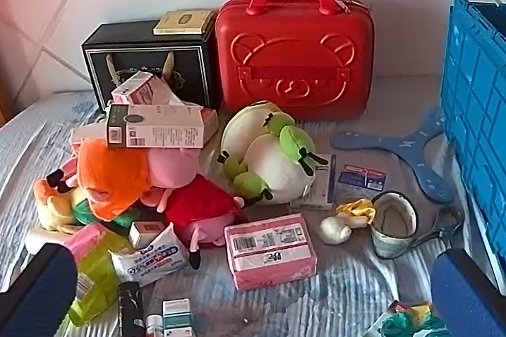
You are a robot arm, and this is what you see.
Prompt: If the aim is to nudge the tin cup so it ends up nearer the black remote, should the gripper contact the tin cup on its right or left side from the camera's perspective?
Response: right

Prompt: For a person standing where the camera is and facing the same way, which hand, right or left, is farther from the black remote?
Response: right

